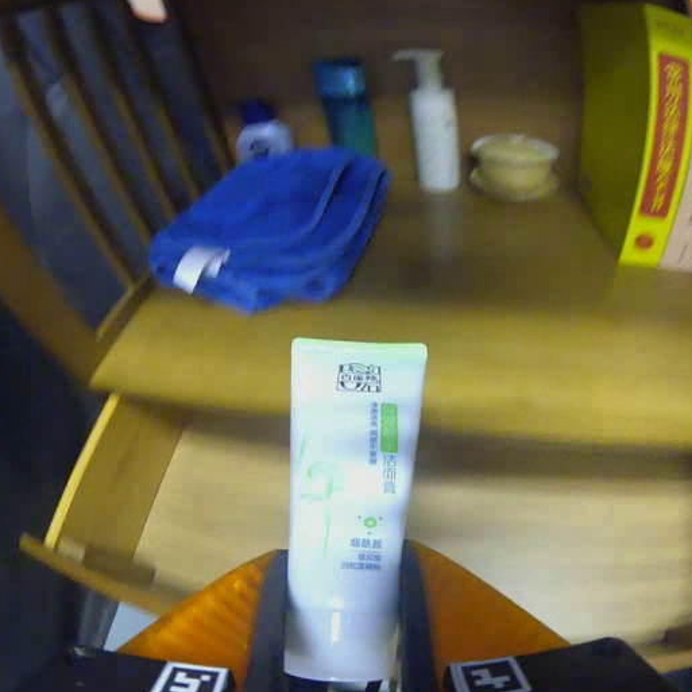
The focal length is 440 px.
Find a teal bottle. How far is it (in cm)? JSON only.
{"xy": [347, 103], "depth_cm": 42.1}
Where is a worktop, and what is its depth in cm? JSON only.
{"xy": [522, 337], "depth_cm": 34.2}
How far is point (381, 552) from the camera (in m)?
0.114
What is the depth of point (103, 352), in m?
0.390
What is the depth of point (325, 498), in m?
0.117
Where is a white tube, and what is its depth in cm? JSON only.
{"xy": [354, 487], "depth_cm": 11.6}
